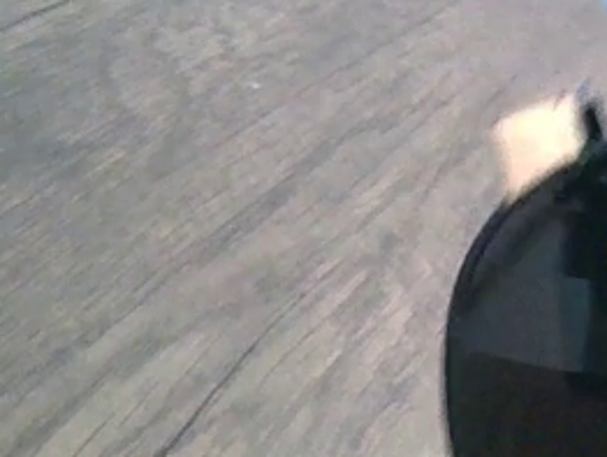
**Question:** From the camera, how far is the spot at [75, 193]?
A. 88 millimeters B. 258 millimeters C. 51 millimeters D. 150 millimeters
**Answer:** B

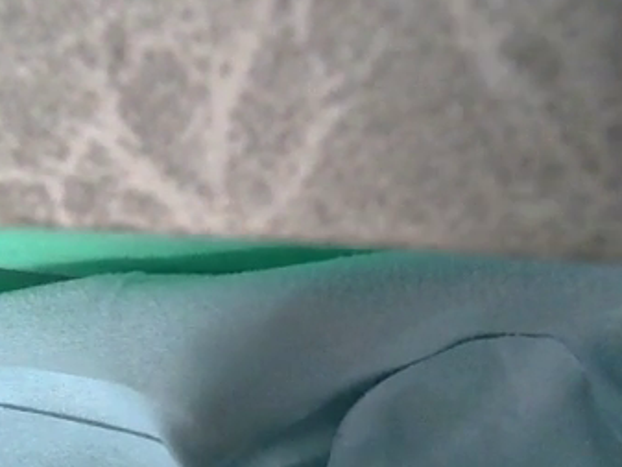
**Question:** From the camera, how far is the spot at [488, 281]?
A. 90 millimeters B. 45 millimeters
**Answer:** A

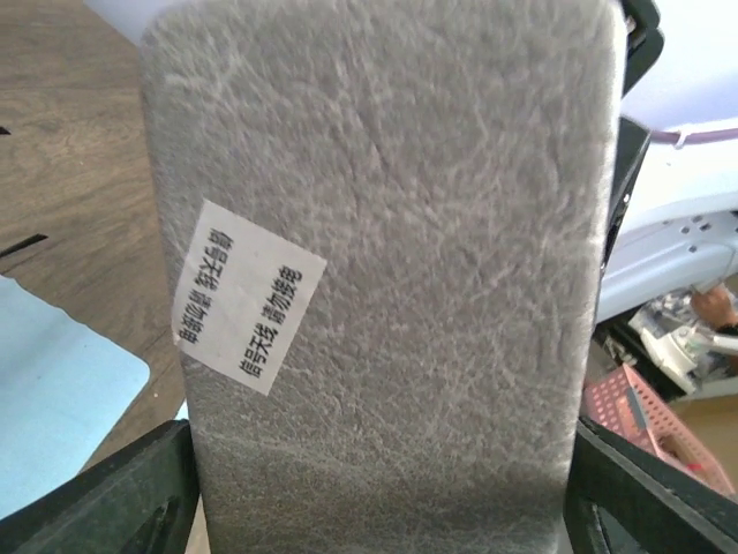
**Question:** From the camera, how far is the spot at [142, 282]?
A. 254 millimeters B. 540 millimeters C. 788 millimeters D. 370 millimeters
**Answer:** D

